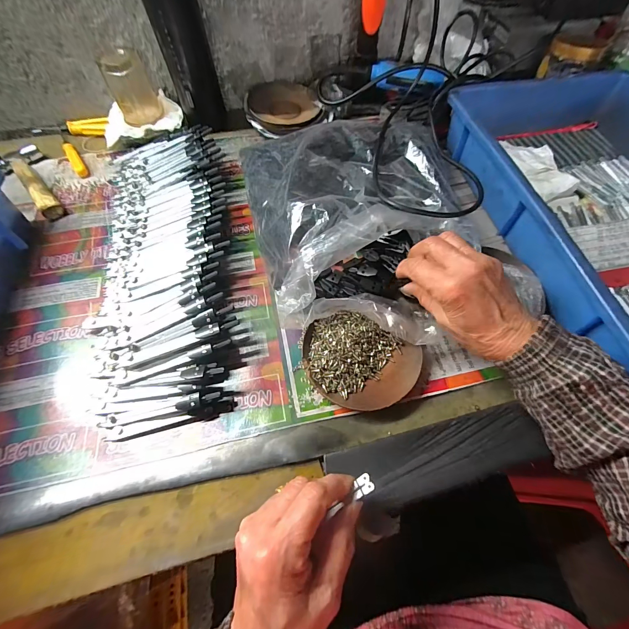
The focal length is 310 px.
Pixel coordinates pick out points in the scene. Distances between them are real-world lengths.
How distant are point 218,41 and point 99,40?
0.158m

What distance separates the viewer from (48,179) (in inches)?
17.79

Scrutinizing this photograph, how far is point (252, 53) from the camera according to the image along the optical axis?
19.21 inches

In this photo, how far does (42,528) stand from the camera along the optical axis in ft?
0.845

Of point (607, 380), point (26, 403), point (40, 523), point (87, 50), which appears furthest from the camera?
point (87, 50)

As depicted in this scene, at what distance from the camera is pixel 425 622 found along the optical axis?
293 mm

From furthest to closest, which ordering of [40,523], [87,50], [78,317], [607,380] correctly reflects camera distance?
[87,50] > [78,317] > [40,523] > [607,380]

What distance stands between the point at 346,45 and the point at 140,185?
1.312 feet

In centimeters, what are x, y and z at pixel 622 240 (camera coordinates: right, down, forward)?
(35.4, -8.5, 34.9)

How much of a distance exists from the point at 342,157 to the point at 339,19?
26.8 cm

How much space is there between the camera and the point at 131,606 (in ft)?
1.704

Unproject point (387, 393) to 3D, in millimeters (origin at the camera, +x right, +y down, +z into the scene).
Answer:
(69, 74, 293)

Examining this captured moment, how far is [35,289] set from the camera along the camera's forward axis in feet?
1.185

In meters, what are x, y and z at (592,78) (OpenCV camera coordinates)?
(0.425, -0.362, 0.464)

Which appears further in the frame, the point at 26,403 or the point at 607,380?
the point at 26,403

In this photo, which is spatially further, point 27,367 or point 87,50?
point 87,50

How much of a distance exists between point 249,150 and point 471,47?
14.37 inches

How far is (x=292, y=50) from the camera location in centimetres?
49.7

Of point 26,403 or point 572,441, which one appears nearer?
point 572,441

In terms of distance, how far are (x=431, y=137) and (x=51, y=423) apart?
0.546m

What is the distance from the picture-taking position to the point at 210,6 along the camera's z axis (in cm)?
43.2

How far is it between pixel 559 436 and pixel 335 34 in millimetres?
603

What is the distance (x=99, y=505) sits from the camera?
264 mm
